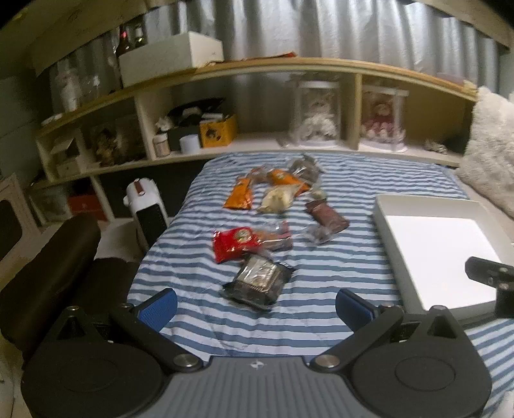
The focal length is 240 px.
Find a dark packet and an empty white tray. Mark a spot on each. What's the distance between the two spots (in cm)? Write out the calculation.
Dark packet: pixel (257, 283), depth ≈ 31.1 cm
Empty white tray: pixel (379, 209), depth ≈ 41.4 cm
Difference in the image plane ≈ 25.9 cm
Depth difference = 41.4 - 31.1 = 10.3 cm
Distance = √(difference in the image plane² + depth difference²) = √(25.9² + 10.3²) = 27.9 cm
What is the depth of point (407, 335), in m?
0.078
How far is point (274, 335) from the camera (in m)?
0.284
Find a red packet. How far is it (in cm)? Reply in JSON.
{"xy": [234, 242], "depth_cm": 38.4}
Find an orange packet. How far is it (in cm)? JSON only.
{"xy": [239, 194], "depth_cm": 48.4}
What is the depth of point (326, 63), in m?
0.527
